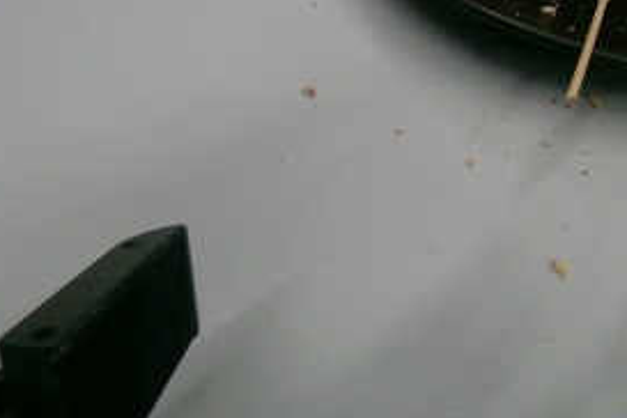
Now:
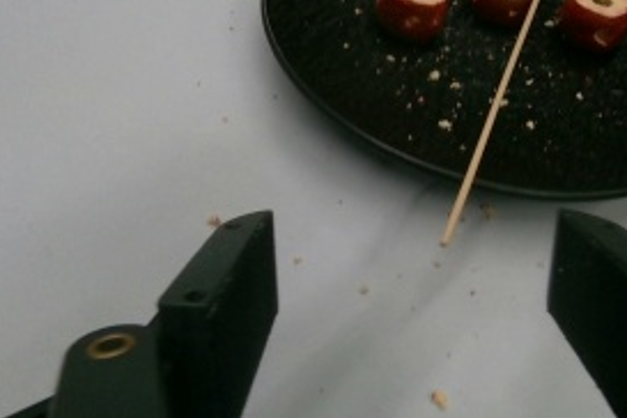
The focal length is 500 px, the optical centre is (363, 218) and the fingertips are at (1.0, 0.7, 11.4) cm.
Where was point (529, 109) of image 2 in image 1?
out of view
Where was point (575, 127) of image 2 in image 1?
out of view
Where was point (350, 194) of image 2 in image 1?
[448, 76]
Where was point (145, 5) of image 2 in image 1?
out of view
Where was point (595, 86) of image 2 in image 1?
out of view
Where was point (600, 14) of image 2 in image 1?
out of view
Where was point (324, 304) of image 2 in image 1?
[430, 172]
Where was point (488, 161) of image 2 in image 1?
[601, 40]
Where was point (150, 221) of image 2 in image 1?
[243, 90]
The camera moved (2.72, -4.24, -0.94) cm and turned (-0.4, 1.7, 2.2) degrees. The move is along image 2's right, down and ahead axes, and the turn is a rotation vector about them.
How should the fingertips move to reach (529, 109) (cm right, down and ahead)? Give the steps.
In image 1: out of view, so can't triangulate
Depth by eye ≈ 20.2 cm
Right of the camera = (x − centre x) × depth / focal length = (529 − 363) × 20.2 / 500 = 6.7 cm
Down from the camera = (y − centre y) × depth / focal length = (109 − 218) × 20.2 / 500 = -4.4 cm
From the fingertips = (right, down, depth) − fingertips = (6.7, -4.4, 20.2) − (1.0, 0.7, 11.4) = (5.7, -5.1, 8.8) cm
Between the fingers? no
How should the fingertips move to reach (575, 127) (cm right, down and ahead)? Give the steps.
In image 1: out of view, so can't triangulate
Depth by eye ≈ 19.7 cm
Right of the camera = (x − centre x) × depth / focal length = (575 − 363) × 19.7 / 500 = 8.4 cm
Down from the camera = (y − centre y) × depth / focal length = (127 − 218) × 19.7 / 500 = -3.6 cm
From the fingertips = (right, down, depth) − fingertips = (8.4, -3.6, 19.7) − (1.0, 0.7, 11.4) = (7.4, -4.3, 8.3) cm
Between the fingers? no
